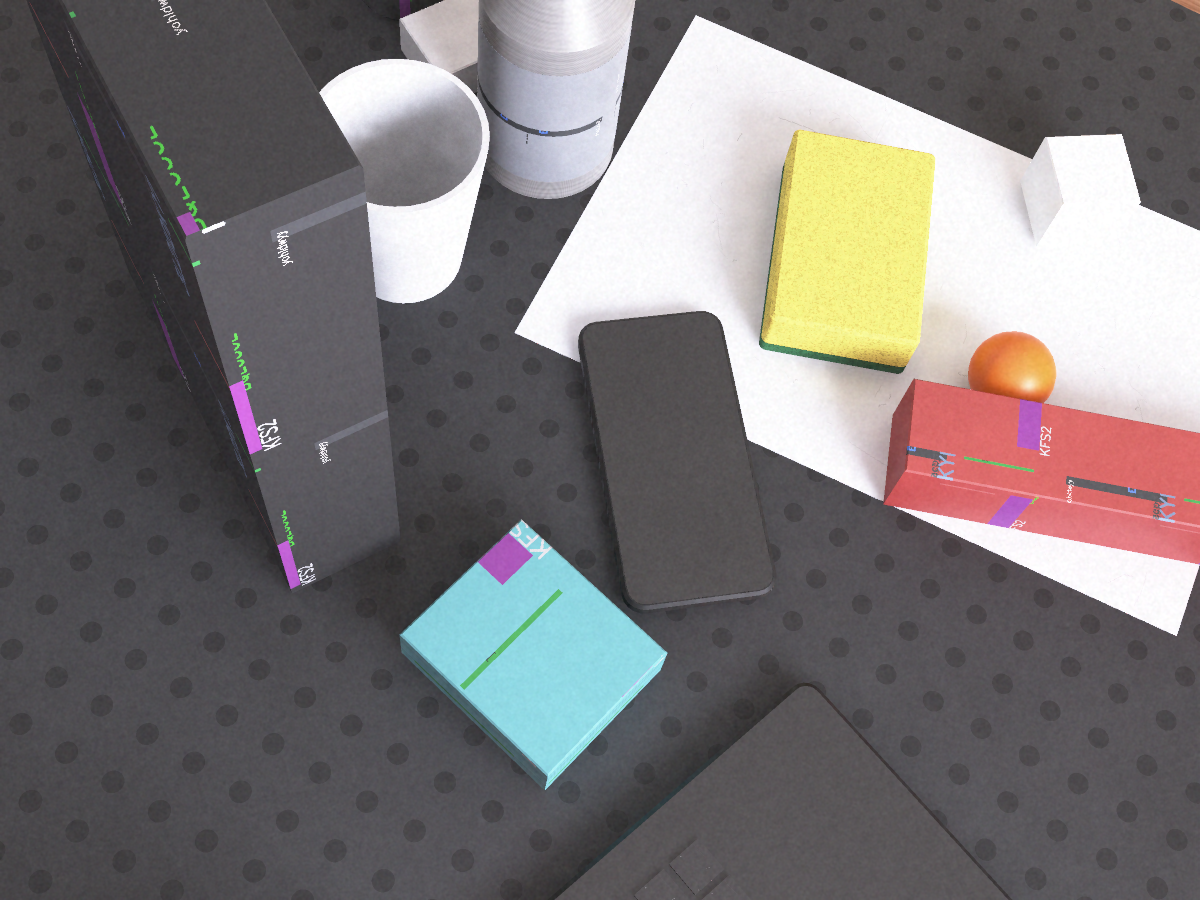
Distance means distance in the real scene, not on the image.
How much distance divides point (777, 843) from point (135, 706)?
0.894 feet

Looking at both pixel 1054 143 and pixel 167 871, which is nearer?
pixel 167 871

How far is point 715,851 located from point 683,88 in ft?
1.273

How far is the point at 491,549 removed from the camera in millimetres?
671

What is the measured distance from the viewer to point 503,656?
65.3cm

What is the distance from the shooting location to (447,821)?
650mm

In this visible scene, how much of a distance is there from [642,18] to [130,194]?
14.97 inches

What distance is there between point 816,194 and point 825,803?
28.6 centimetres

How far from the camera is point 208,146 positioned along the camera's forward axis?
1.418 ft

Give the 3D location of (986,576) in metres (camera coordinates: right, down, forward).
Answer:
(0.175, 0.057, 0.714)

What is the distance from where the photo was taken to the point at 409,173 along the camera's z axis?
29.34 inches

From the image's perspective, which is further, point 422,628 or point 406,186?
point 406,186

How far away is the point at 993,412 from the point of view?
70.3cm

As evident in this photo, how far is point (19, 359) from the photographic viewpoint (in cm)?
72.0

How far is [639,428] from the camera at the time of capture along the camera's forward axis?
721mm

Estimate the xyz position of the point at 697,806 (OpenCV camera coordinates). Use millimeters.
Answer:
(40, 147, 649)

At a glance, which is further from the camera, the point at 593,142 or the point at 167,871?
the point at 593,142
